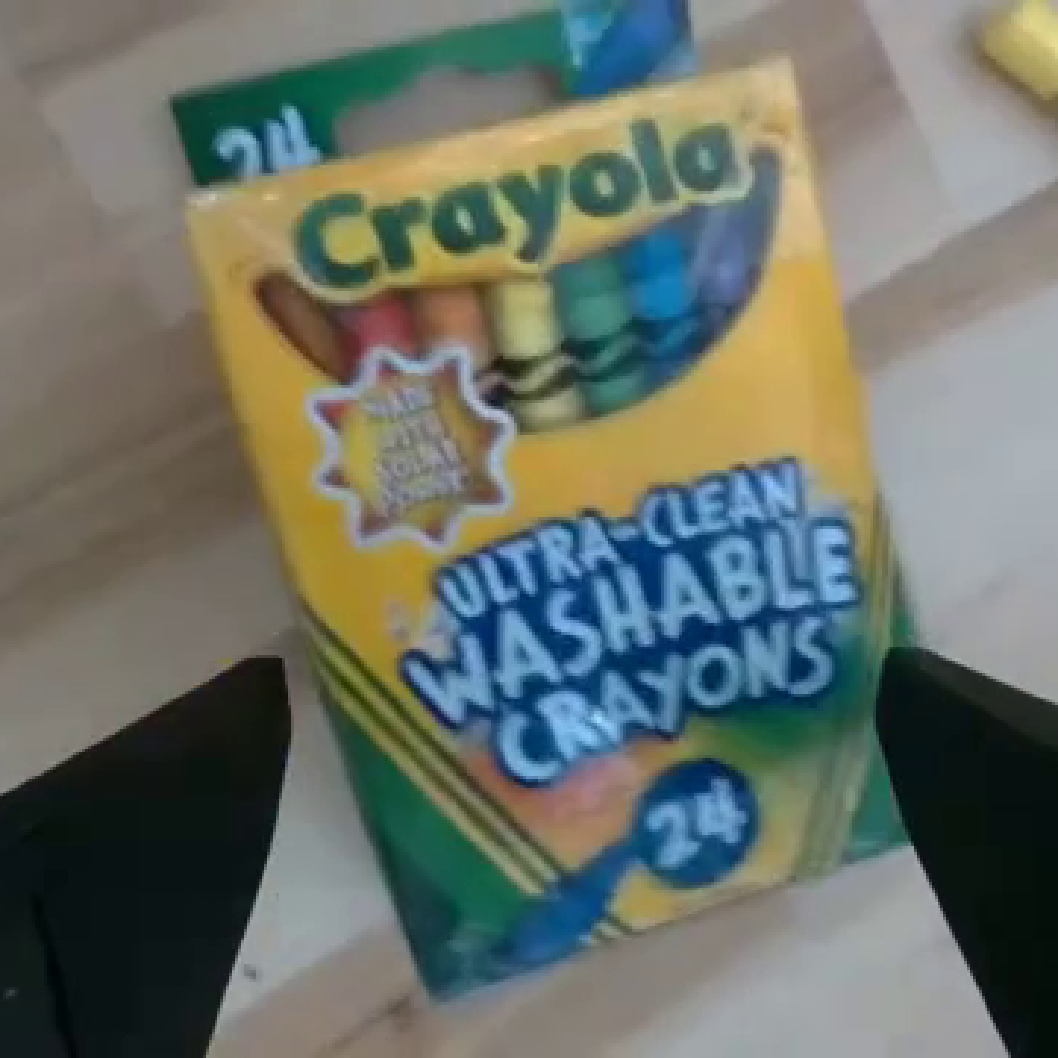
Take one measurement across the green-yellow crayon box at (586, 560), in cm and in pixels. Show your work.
Real size ≈ 8.8 cm
Opposite edges: (484, 127), (671, 917)
Size in pixels = √((671 - 484)² + (917 - 127)²) = 812 px
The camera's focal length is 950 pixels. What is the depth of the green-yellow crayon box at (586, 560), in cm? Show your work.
Depth = focal length × real size / size in pixels = 950 × 8.8 / 812 = 10.3 cm
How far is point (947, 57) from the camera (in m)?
0.152
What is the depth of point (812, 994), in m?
0.165
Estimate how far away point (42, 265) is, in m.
0.133
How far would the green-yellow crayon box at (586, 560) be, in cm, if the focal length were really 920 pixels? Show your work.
Depth = focal length × real size / size in pixels = 920 × 8.8 / 812 = 10.0 cm
